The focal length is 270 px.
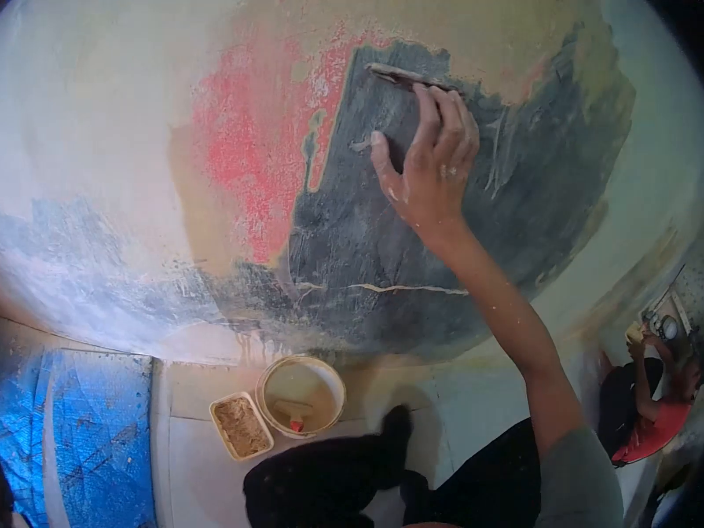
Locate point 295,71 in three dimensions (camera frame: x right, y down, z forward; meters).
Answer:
(-0.046, -0.174, 0.194)

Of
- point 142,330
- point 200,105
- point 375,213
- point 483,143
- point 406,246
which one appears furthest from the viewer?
point 142,330

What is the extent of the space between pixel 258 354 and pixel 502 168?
63.4 cm

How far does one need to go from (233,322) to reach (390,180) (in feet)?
1.332

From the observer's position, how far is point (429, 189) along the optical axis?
0.854 ft

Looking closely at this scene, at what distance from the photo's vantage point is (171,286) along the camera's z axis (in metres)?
0.385

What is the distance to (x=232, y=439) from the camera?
52.1 centimetres

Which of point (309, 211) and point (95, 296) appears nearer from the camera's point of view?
point (309, 211)

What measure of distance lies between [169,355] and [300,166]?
665 mm

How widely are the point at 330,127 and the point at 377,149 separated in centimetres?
5.1

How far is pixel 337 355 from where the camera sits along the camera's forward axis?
2.179ft

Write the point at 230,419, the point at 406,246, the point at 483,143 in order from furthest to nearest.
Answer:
the point at 230,419
the point at 406,246
the point at 483,143

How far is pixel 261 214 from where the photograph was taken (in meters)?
0.313

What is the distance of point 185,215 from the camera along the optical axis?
29.0 centimetres

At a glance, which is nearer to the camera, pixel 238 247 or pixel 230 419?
pixel 238 247

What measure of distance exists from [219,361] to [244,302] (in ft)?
1.044

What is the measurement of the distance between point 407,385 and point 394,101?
0.758 metres

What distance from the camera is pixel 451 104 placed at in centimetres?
20.3

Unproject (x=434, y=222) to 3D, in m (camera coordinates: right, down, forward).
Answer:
(0.088, -0.044, 0.278)

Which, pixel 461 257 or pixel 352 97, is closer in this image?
pixel 352 97

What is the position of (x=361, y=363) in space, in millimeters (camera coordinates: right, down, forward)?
(30, 281, 734)

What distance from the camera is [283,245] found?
1.172 feet

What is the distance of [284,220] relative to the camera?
32.4cm
